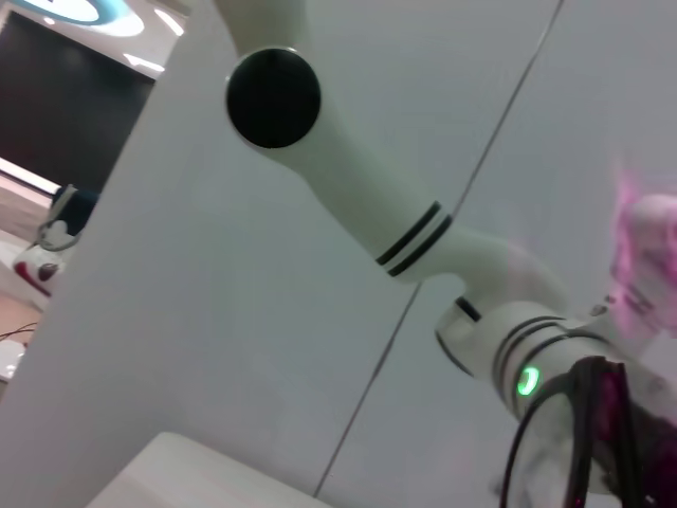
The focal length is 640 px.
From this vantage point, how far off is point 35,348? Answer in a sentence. From where the picture was taken, point 35,348 is about 66.0 centimetres away.
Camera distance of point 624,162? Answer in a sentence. From the lens, point 624,162 is about 68.6 centimetres away.
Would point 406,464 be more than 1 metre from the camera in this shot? no
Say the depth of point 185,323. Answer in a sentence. Point 185,323 appears at a camera distance of 66.8 centimetres.
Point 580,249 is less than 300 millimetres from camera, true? no
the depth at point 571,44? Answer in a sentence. From where the picture was taken, point 571,44 is about 66.9 centimetres away.
